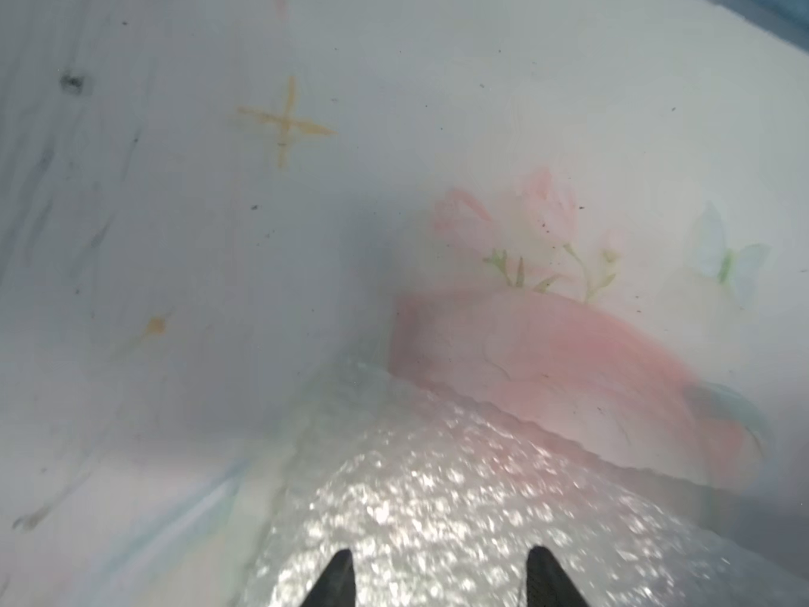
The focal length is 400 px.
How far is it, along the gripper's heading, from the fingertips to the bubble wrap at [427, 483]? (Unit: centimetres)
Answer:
3.7 centimetres
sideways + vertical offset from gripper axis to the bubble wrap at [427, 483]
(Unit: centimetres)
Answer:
left 0.6 centimetres, then down 2.5 centimetres
